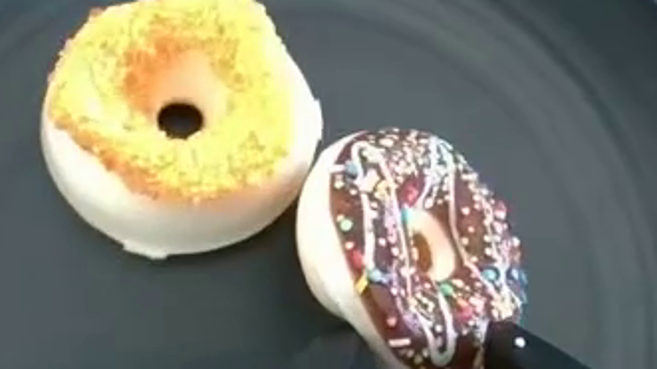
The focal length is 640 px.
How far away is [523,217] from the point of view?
5.61 inches

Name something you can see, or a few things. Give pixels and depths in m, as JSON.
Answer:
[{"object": "orange-crumbed donut", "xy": [175, 114], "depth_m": 0.118}]

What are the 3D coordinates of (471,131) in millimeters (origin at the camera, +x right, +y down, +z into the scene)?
(32, -12, 144)

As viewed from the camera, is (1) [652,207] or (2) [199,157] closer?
(2) [199,157]

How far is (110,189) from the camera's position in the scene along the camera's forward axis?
0.105 meters

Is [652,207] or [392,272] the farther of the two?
[652,207]

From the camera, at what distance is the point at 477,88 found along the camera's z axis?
147mm

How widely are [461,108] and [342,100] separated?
0.091ft

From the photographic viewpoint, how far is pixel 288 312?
123 millimetres

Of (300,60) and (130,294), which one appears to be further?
(300,60)

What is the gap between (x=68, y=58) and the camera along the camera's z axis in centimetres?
10.9

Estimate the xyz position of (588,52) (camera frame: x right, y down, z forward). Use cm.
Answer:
(6.0, -3.0, 15.0)

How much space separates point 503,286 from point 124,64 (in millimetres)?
74

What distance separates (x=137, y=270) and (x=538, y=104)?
9.5cm

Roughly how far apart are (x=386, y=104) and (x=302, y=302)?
47 mm

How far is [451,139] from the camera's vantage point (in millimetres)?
143

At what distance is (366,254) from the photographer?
10.3cm

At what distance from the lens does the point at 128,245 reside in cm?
11.4
